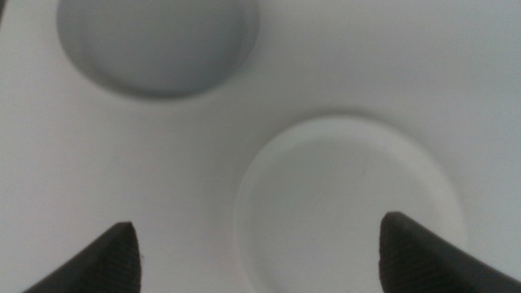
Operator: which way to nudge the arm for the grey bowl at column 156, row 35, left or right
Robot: Left for the grey bowl at column 156, row 35.
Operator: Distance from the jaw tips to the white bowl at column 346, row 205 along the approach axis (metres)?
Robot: It's 0.204 metres.
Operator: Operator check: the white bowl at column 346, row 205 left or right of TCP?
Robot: The answer is right.
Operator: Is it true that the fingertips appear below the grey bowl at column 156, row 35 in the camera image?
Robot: Yes.
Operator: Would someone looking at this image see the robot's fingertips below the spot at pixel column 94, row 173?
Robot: Yes.
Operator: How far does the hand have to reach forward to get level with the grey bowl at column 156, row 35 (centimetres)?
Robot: That'd be 30.1 centimetres.
